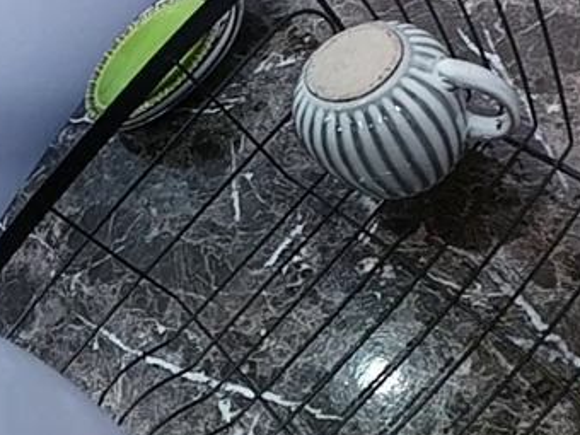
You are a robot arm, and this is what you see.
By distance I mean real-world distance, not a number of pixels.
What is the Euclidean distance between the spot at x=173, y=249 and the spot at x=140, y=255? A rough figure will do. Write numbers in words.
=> Thirty-seven millimetres
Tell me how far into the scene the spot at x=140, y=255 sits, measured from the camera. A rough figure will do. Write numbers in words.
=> Four hundred eighty-six millimetres
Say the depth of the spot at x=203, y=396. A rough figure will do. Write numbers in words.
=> Three hundred seventy-six millimetres
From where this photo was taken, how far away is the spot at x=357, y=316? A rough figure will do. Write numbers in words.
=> Three hundred fifty-four millimetres
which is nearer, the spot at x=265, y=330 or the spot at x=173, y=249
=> The spot at x=265, y=330
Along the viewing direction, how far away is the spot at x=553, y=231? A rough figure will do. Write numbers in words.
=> Three hundred sixteen millimetres
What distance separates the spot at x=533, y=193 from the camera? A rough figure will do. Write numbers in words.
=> Three hundred thirty-five millimetres
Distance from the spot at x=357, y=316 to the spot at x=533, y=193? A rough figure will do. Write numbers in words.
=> One hundred thirty-one millimetres
